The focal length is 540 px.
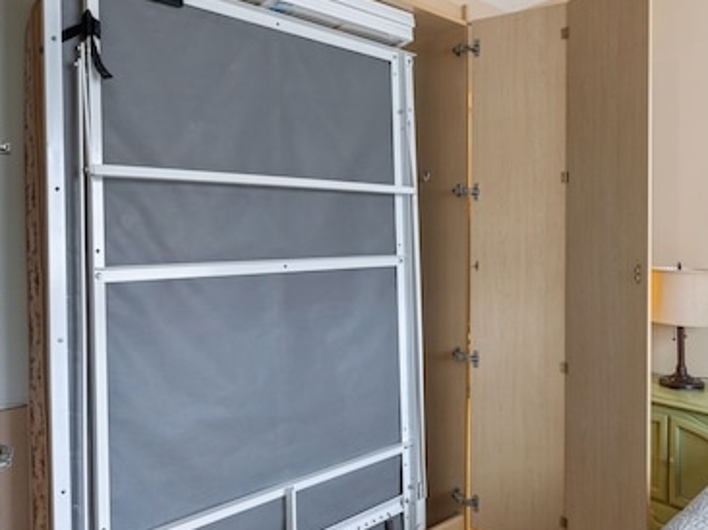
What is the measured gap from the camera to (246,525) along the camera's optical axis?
72.0 inches

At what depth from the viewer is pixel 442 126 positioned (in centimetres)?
250

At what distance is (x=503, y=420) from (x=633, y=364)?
70cm

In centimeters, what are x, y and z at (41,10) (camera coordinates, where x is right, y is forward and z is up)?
(-82, 157, 68)

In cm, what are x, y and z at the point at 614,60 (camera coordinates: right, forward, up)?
(96, 184, 75)

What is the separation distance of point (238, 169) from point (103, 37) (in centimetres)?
49

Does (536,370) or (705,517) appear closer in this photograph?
(705,517)

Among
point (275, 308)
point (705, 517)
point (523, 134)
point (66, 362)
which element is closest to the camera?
point (705, 517)

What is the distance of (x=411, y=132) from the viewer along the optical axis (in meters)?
2.19

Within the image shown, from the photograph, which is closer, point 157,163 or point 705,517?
point 705,517

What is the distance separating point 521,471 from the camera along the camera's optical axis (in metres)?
2.31

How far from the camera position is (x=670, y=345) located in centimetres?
243

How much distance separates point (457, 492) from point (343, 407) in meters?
0.84

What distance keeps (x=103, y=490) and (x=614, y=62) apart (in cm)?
210

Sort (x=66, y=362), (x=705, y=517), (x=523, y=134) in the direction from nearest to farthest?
(x=705, y=517)
(x=66, y=362)
(x=523, y=134)

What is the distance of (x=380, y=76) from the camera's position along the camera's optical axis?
6.91ft

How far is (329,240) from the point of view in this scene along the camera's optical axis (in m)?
2.00

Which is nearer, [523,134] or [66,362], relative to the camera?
[66,362]

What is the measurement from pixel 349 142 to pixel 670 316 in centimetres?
151

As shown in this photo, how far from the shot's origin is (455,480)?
2.49 m

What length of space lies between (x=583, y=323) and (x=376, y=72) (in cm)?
128

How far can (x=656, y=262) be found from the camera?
95.8 inches

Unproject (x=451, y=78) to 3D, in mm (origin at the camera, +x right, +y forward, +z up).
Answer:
(462, 2430, 865)
